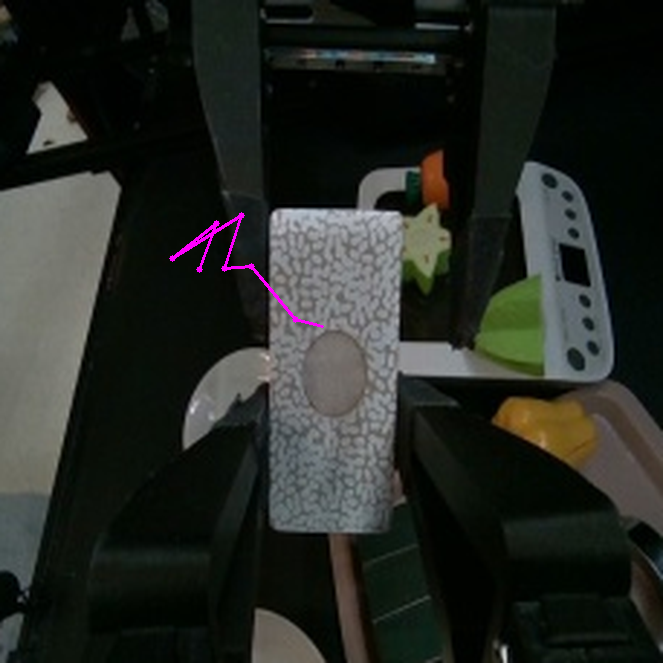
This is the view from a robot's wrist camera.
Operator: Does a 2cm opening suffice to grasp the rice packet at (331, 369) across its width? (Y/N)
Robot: N
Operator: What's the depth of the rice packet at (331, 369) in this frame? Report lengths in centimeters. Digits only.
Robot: 12.2
